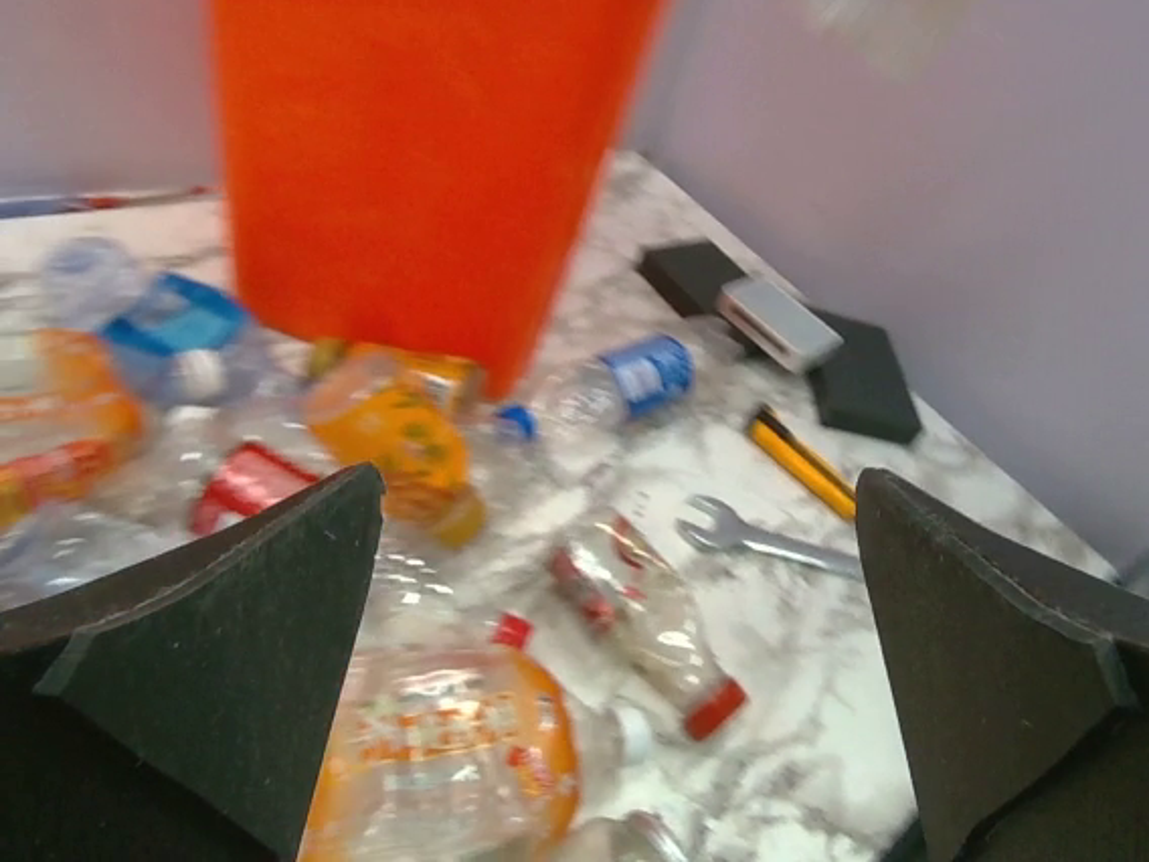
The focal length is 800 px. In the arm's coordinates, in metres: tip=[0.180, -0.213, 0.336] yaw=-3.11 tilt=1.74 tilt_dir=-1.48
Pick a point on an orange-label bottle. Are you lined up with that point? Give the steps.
Orange-label bottle: pixel (456, 751)
Spot straight below the gripper: below the picture
Offset right in the picture: about 0.000 m
Offset up in the picture: about 0.068 m
Picture right, in the arm's axes = (cos(yaw), sin(yaw)) = (cos(-3.11), sin(-3.11)) = (-1.000, -0.032)
Picture up, in the arm's axes = (-sin(yaw), cos(yaw)) = (0.032, -1.000)
Move = offset right * picture right + offset up * picture up = 0.000 * (-1.000, -0.032) + 0.068 * (0.032, -1.000) = (0.002, -0.068) m
Goal = tip + move = (0.180, -0.213) + (0.002, -0.068) = (0.182, -0.281) m
Distance to move = sqrt(0.002^2 + (-0.068)^2) = 0.068 m
Lined up (within 0.02 m)? 0.068 >= 0.02, so no
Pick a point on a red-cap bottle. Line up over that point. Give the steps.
Red-cap bottle: pixel (638, 622)
Spot straight below the gripper: below the picture
Offset right in the picture: about 0.096 m
Offset up in the picture: about 0.176 m
Picture right, in the arm's axes = (cos(yaw), sin(yaw)) = (cos(-3.11), sin(-3.11)) = (-1.000, -0.032)
Picture up, in the arm's axes = (-sin(yaw), cos(yaw)) = (0.032, -1.000)
Move = offset right * picture right + offset up * picture up = 0.096 * (-1.000, -0.032) + 0.176 * (0.032, -1.000) = (-0.090, -0.179) m
Goal = tip + move = (0.180, -0.213) + (-0.090, -0.179) = (0.090, -0.392) m
Distance to move = sqrt((-0.090)^2 + (-0.179)^2) = 0.200 m
Already lined up (within 0.02 m)? 0.200 >= 0.02, so no
